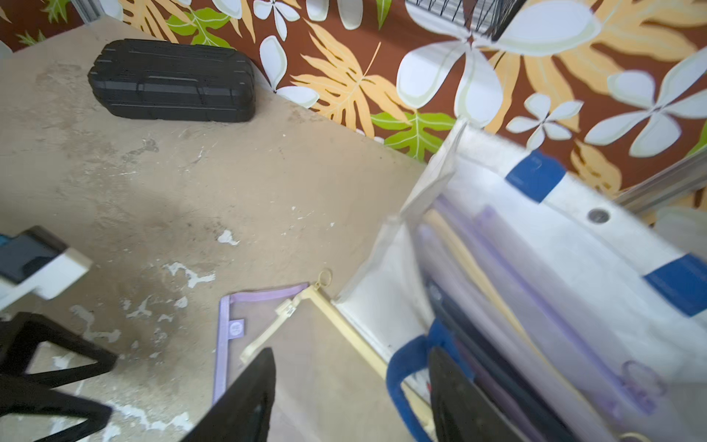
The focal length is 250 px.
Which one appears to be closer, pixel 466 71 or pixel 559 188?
pixel 559 188

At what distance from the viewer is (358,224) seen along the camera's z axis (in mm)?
431

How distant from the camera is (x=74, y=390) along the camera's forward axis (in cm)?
26.5

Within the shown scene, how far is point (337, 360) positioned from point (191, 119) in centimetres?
46.9

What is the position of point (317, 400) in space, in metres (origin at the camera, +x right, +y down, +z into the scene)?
(-0.042, 0.204, 0.301)

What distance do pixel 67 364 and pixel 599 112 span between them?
2.481ft

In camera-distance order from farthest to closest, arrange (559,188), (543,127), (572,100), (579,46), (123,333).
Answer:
1. (543,127)
2. (572,100)
3. (579,46)
4. (123,333)
5. (559,188)

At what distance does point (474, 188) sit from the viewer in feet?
0.867

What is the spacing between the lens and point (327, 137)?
518 millimetres

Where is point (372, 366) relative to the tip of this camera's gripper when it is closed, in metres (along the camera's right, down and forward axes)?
(0.026, 0.131, 0.234)

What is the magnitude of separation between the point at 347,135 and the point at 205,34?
0.370m

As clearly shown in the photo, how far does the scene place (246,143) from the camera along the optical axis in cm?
47.1

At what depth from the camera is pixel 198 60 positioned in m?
0.455

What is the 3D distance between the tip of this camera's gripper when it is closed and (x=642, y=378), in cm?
23.9

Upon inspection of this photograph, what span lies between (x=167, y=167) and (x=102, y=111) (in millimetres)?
174

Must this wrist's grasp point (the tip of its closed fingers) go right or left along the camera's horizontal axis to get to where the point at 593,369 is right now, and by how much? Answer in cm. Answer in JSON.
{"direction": "right", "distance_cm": 18.4}

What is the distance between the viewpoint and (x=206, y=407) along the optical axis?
0.279 m

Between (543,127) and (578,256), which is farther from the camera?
(543,127)

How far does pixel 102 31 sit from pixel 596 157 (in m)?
1.017

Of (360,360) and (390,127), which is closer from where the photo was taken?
(360,360)

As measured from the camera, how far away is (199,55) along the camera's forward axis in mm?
462

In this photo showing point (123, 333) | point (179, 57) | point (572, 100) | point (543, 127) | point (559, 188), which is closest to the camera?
point (559, 188)

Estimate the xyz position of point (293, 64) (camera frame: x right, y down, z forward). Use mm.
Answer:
(-120, -298, 509)

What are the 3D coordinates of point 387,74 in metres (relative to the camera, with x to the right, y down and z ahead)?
(0.066, -0.248, 0.452)

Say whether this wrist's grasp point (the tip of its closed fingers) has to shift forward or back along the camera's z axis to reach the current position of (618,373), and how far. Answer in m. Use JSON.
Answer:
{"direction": "forward", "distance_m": 0.094}

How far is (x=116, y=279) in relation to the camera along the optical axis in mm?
323

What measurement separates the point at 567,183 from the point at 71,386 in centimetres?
53.8
